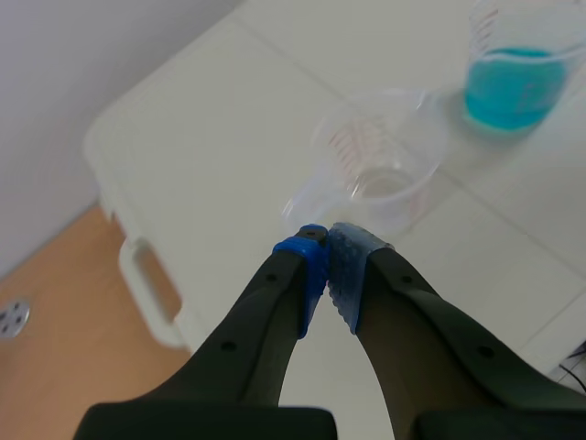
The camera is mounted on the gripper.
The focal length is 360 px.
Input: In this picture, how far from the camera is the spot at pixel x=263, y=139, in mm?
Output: 390mm
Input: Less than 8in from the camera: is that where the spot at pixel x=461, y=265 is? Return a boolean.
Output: False
